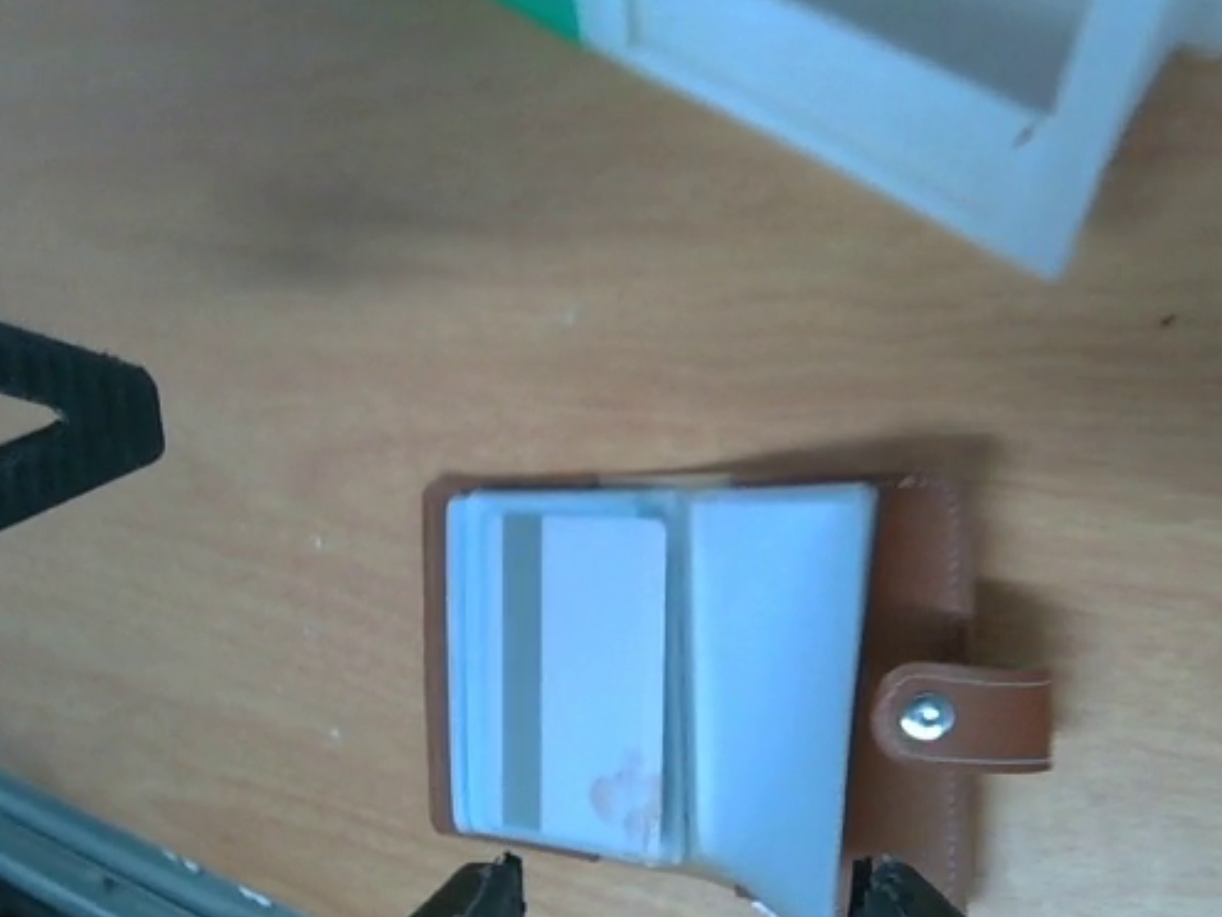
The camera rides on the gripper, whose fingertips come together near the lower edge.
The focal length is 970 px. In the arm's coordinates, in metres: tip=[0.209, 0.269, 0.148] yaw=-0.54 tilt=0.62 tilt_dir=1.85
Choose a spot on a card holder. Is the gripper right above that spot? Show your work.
Card holder: pixel (930, 723)
Going straight down, the gripper lands at: (943, 722)
Error right in the image ~ -0.003 m
Error up in the image ~ -0.001 m
Image right, in the arm's axes = (cos(yaw), sin(yaw)) = (cos(-0.54), sin(-0.54)) = (0.858, -0.514)
Image up, in the arm's axes = (-sin(yaw), cos(yaw)) = (0.514, 0.858)
Move = error right * image right + error up * image up = -0.003 * (0.858, -0.514) + (-0.001) * (0.514, 0.858) = (-0.003, 0.001) m
New position = tip + move = (0.209, 0.269) + (-0.003, 0.001) = (0.206, 0.270) m
Distance to move = sqrt((-0.003)**2 + 0.001**2) = 0.003 m
Lined up (within 0.02 m)? 0.003 < 0.02, so yes
